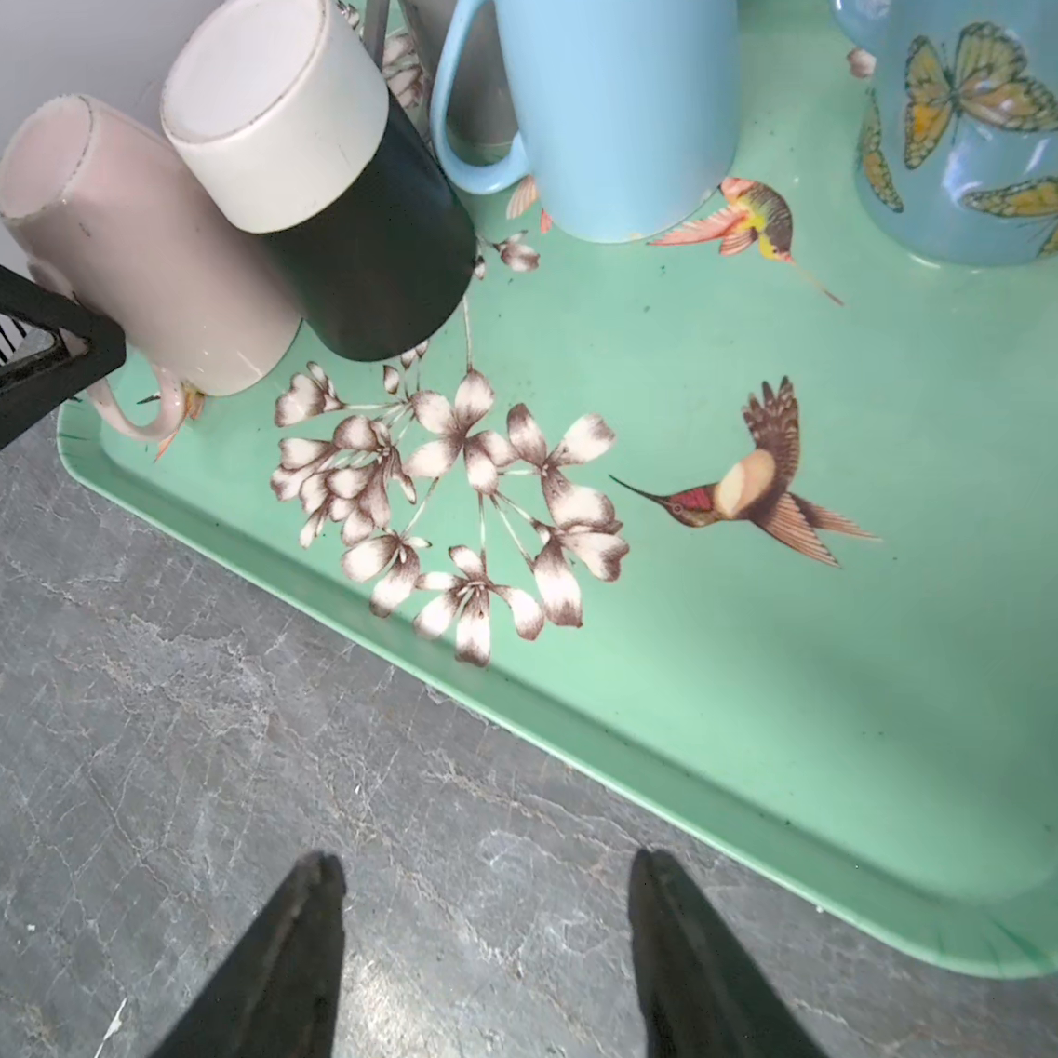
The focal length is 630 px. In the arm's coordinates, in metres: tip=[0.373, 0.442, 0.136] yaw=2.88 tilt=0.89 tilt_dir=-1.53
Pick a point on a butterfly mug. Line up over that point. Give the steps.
Butterfly mug: pixel (1013, 117)
Going straight down, the gripper lands at: (611, 831)
Error right in the picture ≈ 0.128 m
Error up in the picture ≈ 0.164 m
Picture right, in the arm's axes = (cos(yaw), sin(yaw)) = (cos(2.88), sin(2.88)) = (-0.966, 0.259)
Picture up, in the arm's axes = (-sin(yaw), cos(yaw)) = (-0.259, -0.966)
Move = error right × picture right + error up × picture up = 0.128 × (-0.966, 0.259) + 0.164 × (-0.259, -0.966) = (-0.166, -0.125) m
Goal = tip + move = (0.373, 0.442) + (-0.166, -0.125) = (0.207, 0.317) m
Length of the move = √((-0.166)² + (-0.125)²) = 0.208 m
Lined up already (within 0.02 m)? 0.208 ≥ 0.02, so no
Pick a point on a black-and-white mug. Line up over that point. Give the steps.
Black-and-white mug: pixel (327, 166)
Going straight down, the gripper lands at: (611, 831)
Error right in the picture ≈ -0.064 m
Error up in the picture ≈ 0.194 m
Picture right, in the arm's axes = (cos(yaw), sin(yaw)) = (cos(2.88), sin(2.88)) = (-0.966, 0.259)
Picture up, in the arm's axes = (-sin(yaw), cos(yaw)) = (-0.259, -0.966)
Move = error right × picture right + error up × picture up = -0.064 × (-0.966, 0.259) + 0.194 × (-0.259, -0.966) = (0.012, -0.204) m
Goal = tip + move = (0.373, 0.442) + (0.012, -0.204) = (0.385, 0.238) m
Length of the move = √(0.012² + (-0.204)²) = 0.204 m
Lined up already (within 0.02 m)? 0.204 ≥ 0.02, so no
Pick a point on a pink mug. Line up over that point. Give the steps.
Pink mug: pixel (134, 252)
Going straight down, the gripper lands at: (611, 831)
Error right in the picture ≈ -0.156 m
Error up in the picture ≈ 0.195 m
Picture right, in the arm's axes = (cos(yaw), sin(yaw)) = (cos(2.88), sin(2.88)) = (-0.966, 0.259)
Picture up, in the arm's axes = (-sin(yaw), cos(yaw)) = (-0.259, -0.966)
Move = error right × picture right + error up × picture up = -0.156 × (-0.966, 0.259) + 0.195 × (-0.259, -0.966) = (0.100, -0.229) m
Goal = tip + move = (0.373, 0.442) + (0.100, -0.229) = (0.473, 0.213) m
Length of the move = √(0.100² + (-0.229)²) = 0.250 m
Lined up already (within 0.02 m)? 0.250 ≥ 0.02, so no
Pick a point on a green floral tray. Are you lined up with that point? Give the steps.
Green floral tray: pixel (967, 696)
Going straight down, the gripper lands at: (611, 831)
Error right in the picture ≈ 0.103 m
Error up in the picture ≈ 0.034 m
Picture right, in the arm's axes = (cos(yaw), sin(yaw)) = (cos(2.88), sin(2.88)) = (-0.966, 0.259)
Picture up, in the arm's axes = (-sin(yaw), cos(yaw)) = (-0.259, -0.966)
Move = error right × picture right + error up × picture up = 0.103 × (-0.966, 0.259) + 0.034 × (-0.259, -0.966) = (-0.108, -0.006) m
Goal = tip + move = (0.373, 0.442) + (-0.108, -0.006) = (0.265, 0.436) m
Length of the move = √((-0.108)² + (-0.006)²) = 0.108 m
Lined up (within 0.02 m)? 0.108 ≥ 0.02, so no
